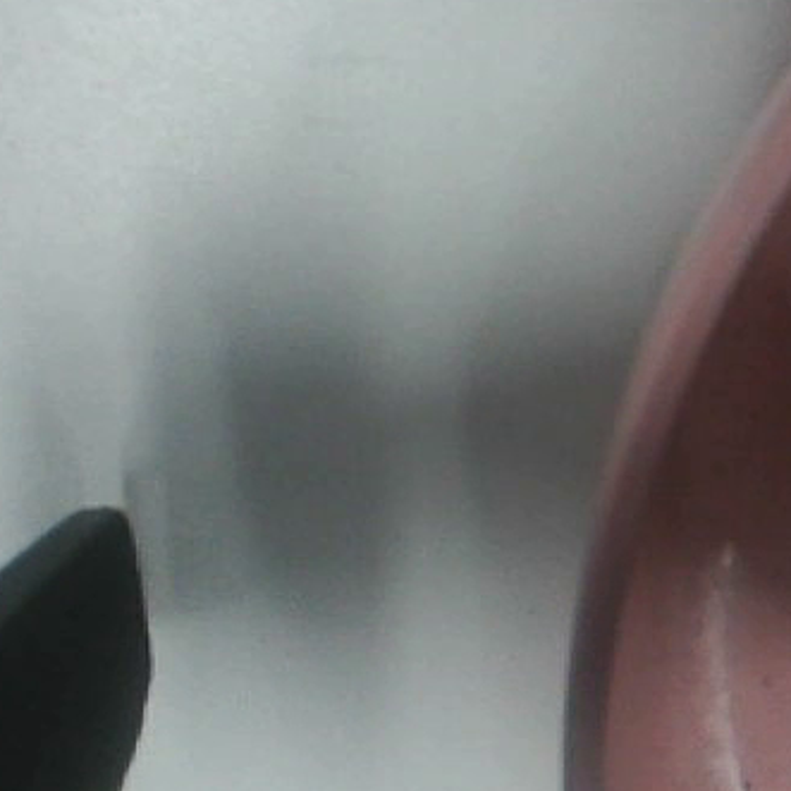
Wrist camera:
Q1. What would it take, sideways and vertically, for the arm to point at the pink plate seen at (694, 428)?
A1. right 1.4 centimeters / up 2.2 centimeters

Q2. Distance the end effector must still advance to come level with the pink plate seen at (694, 428)?
A2. roughly 0.7 centimeters

